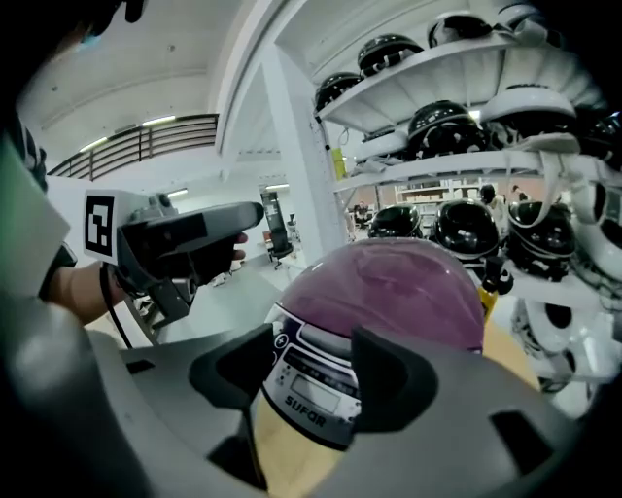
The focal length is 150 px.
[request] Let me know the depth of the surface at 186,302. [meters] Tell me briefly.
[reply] In camera coordinates, the surface at 186,302 has a depth of 0.123m.
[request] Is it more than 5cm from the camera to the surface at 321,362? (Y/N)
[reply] Y
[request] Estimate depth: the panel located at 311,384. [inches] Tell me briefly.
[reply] Seen from the camera, the panel located at 311,384 lies at a depth of 3.6in.
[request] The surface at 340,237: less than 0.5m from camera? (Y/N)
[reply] N
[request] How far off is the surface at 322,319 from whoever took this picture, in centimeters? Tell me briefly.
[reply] The depth of the surface at 322,319 is 13.8cm.
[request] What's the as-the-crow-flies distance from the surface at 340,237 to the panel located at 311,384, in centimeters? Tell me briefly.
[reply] distance from the surface at 340,237 to the panel located at 311,384 is roughly 86.5cm
